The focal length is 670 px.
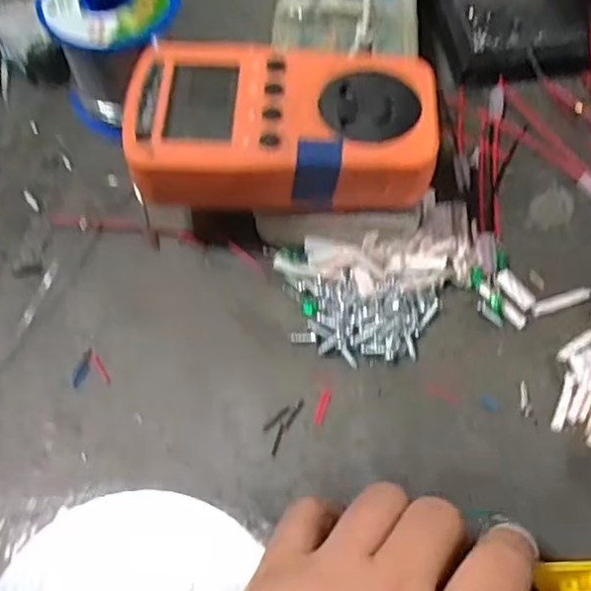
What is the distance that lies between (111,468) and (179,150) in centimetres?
13.2

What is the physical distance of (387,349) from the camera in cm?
29.3

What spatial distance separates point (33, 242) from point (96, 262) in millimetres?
34

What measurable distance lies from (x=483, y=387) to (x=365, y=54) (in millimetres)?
156

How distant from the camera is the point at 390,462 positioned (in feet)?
0.89

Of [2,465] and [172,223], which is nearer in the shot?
[2,465]

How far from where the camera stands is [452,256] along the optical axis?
0.31 meters

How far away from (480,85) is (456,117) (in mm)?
28

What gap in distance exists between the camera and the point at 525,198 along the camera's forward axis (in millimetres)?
335

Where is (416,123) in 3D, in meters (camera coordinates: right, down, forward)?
(0.049, -0.070, 0.272)

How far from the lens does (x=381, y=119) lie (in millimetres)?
274

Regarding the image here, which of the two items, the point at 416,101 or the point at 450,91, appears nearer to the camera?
the point at 416,101

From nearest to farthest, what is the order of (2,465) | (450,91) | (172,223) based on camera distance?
(2,465) < (172,223) < (450,91)

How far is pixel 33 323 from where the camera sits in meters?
0.30

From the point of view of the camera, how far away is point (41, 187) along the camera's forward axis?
13.26 inches

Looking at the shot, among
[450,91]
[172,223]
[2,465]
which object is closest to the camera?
[2,465]

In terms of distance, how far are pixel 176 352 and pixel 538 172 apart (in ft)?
0.67

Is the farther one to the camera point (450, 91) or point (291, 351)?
point (450, 91)

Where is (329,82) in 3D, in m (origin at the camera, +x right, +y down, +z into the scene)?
(0.014, -0.090, 0.283)

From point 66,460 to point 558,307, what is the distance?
22.6cm

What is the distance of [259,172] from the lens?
269 millimetres

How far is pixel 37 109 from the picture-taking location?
365mm

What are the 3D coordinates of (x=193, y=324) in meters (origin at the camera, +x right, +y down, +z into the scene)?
(-0.046, 0.013, 0.304)
